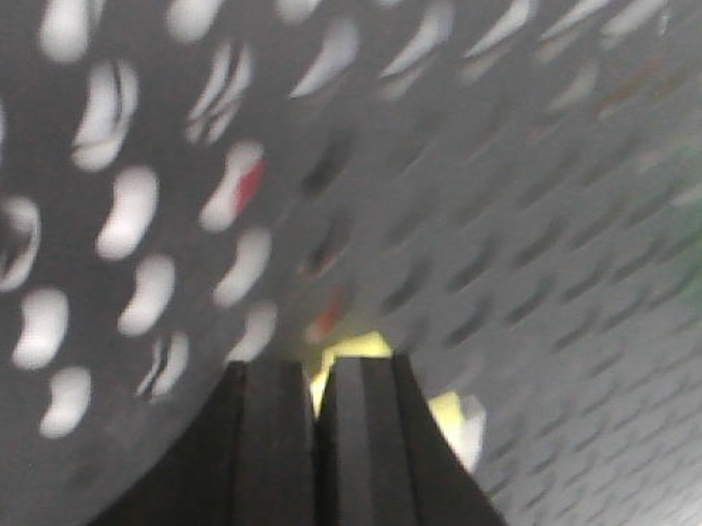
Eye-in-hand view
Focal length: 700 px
[request] Compare the depth of pixel (16, 512) and pixel (324, 509). Which is farther? Format: JSON
[reply] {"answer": "pixel (16, 512)"}
[request] What's the distance to pixel (248, 340) from the camera position? Answer in metres. Format: JSON
[reply] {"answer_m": 0.126}
[request] How far does pixel (324, 509) sit from pixel (139, 263)? Answer in metres. Format: JSON
[reply] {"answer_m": 0.049}
[request] Is pixel (155, 243) more in the foreground than pixel (661, 36)? Format: JSON
[reply] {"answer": true}
[request] If I'm looking through this camera, how far away is pixel (436, 27)? Answer in metres. Format: JSON
[reply] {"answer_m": 0.113}
[request] I want to know how far pixel (139, 263) is from the camera. Answer in metres. Format: JSON
[reply] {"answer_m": 0.108}
[request] How far is pixel (16, 512) from pixel (155, 243)? Answer in metres. Format: JSON
[reply] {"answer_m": 0.055}
